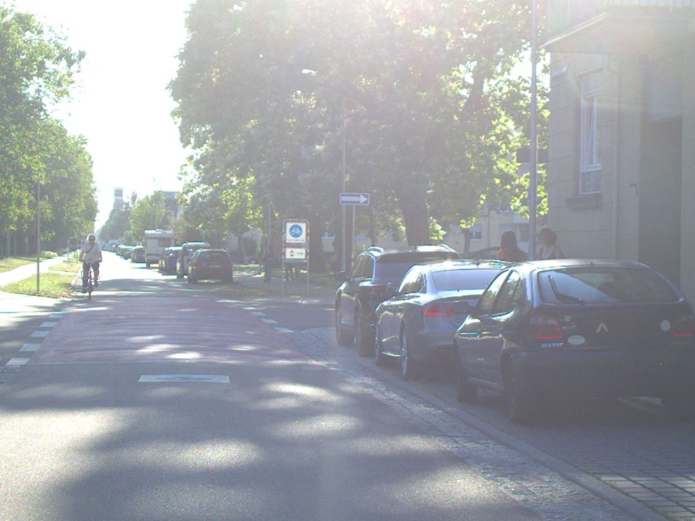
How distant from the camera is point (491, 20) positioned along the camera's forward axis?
55.1 m

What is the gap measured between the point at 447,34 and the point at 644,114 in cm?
3639

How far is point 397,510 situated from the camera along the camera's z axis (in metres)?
11.0

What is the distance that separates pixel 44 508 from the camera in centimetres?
1062

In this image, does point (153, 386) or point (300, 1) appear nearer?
point (153, 386)

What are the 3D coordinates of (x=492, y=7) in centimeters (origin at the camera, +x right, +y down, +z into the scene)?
(418, -725, 5506)

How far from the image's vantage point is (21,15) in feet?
205

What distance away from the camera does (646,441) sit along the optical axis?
15.1 metres

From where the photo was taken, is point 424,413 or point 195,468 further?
point 424,413

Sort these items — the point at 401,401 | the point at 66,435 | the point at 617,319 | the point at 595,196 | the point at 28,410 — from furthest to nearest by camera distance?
1. the point at 595,196
2. the point at 401,401
3. the point at 28,410
4. the point at 617,319
5. the point at 66,435

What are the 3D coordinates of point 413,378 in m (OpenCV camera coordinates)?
(0.78, 1.38, 22.40)

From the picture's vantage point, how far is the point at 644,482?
12.5 metres

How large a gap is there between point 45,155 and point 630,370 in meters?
59.3

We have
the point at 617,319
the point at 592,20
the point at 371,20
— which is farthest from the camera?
the point at 371,20

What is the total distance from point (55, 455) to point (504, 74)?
42.9 m

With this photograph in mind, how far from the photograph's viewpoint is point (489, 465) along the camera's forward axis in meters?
13.7

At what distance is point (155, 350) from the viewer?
88.6ft

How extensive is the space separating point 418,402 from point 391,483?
6696mm

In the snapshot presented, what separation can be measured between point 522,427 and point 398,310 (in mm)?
7747

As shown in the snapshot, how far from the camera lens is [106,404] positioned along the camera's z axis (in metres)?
17.6

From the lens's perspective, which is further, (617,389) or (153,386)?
(153,386)

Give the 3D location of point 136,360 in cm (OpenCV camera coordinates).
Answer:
(-275, 131, 2476)

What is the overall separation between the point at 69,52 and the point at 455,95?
13112mm
